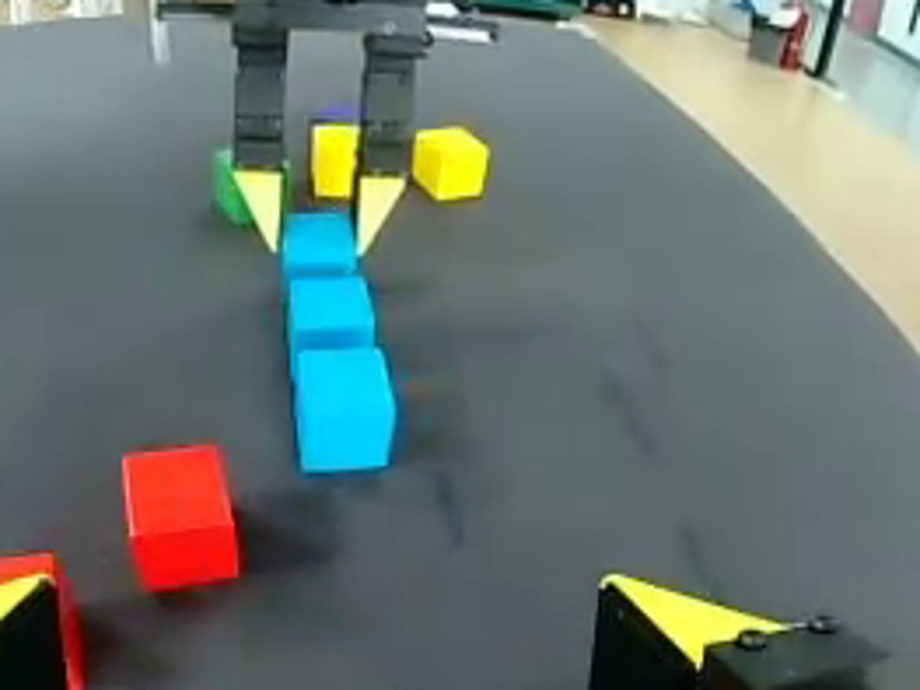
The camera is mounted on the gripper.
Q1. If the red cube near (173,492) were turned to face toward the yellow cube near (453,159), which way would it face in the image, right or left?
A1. right

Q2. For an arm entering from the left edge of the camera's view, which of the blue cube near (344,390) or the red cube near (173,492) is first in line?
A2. the red cube

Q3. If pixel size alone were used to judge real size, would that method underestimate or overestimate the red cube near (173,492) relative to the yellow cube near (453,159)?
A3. overestimate

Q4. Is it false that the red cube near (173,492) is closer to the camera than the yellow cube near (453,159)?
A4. no

